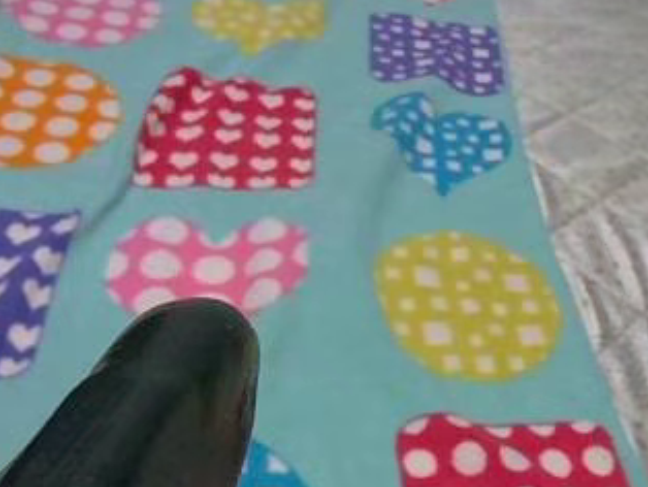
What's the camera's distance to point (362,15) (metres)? ~0.852 metres
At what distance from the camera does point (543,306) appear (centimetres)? ~56.5 centimetres
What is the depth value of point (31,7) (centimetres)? ~77.0 centimetres
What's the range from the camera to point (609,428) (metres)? ~0.491 metres
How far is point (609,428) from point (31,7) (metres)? ~0.592 metres
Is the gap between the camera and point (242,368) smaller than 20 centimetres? yes
